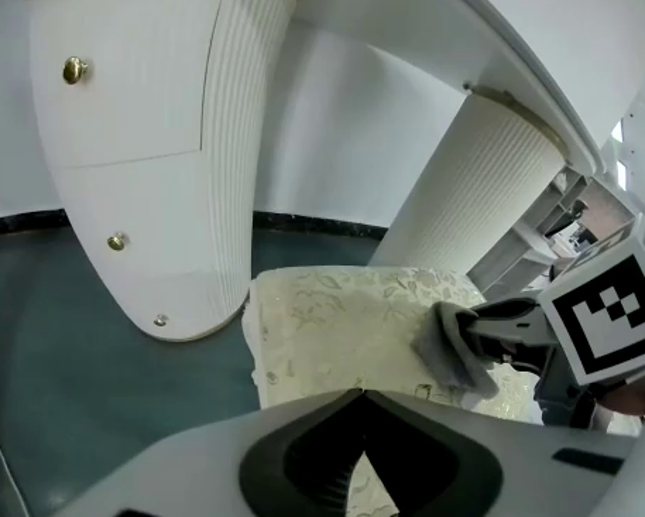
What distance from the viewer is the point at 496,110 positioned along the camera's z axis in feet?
0.98

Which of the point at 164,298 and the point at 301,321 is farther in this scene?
the point at 164,298

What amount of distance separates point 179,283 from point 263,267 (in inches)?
15.73

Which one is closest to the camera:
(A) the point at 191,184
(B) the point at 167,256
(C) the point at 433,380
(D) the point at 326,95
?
(C) the point at 433,380

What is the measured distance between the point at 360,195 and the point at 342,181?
111 millimetres

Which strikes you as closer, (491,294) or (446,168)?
(446,168)

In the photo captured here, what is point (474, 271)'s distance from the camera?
1028 mm

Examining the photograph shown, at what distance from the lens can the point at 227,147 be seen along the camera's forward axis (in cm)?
29.6

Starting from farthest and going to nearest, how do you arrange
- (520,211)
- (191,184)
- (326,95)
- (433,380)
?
(326,95) → (520,211) → (191,184) → (433,380)

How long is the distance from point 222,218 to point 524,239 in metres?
1.19

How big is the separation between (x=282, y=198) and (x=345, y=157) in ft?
0.93

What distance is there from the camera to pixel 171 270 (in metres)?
0.35

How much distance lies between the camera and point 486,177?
36.2 centimetres

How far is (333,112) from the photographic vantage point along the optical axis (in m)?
0.65

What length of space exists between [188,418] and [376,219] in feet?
3.35

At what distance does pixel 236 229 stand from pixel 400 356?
388mm

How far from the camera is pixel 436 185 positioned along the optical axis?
456mm

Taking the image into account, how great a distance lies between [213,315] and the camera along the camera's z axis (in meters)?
0.51

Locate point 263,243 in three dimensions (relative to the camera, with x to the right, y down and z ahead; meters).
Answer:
(-0.237, -0.061, 0.861)

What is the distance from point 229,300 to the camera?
0.54 meters

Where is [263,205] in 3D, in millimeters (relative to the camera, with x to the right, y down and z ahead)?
(-235, -209, 845)

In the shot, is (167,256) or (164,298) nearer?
(167,256)

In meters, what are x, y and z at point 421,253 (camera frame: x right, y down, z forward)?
(0.265, -0.018, 0.536)
